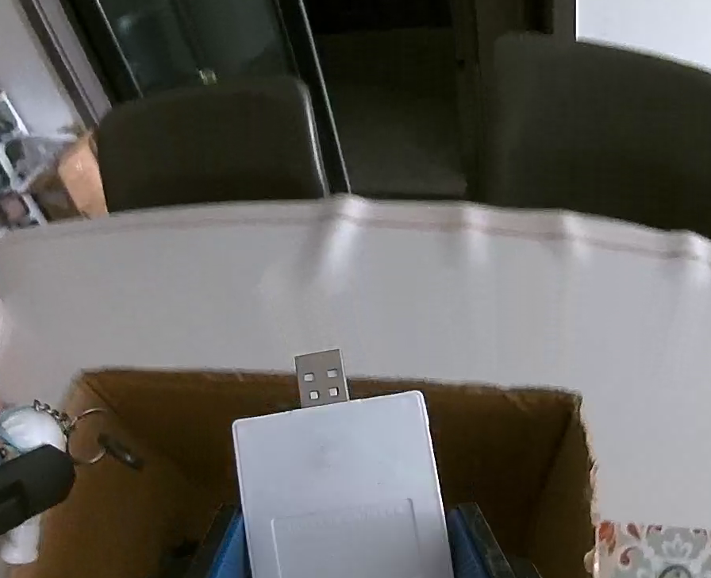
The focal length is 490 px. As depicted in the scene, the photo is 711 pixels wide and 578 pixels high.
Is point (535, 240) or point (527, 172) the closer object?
point (535, 240)

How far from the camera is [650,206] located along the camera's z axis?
549 millimetres

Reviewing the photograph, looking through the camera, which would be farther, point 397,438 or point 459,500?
point 459,500

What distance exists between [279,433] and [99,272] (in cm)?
52.2

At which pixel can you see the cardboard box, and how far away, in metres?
(563,479), 0.177 metres

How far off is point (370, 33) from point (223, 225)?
2.875m

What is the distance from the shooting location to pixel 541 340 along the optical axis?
1.192 ft

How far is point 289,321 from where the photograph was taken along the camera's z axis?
42.2cm

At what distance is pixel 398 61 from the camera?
2.569 m

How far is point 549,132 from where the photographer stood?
57.0 centimetres

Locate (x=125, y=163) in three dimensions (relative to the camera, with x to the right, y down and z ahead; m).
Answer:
(-0.325, -0.195, 0.639)

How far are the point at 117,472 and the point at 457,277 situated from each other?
311 millimetres

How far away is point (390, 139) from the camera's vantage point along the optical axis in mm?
1956

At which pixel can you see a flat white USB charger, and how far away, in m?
(349,543), 0.100 m

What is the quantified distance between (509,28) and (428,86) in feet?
3.547

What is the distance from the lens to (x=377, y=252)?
18.13 inches

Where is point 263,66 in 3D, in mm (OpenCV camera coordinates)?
(-278, -717, 1422)

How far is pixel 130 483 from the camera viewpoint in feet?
0.802
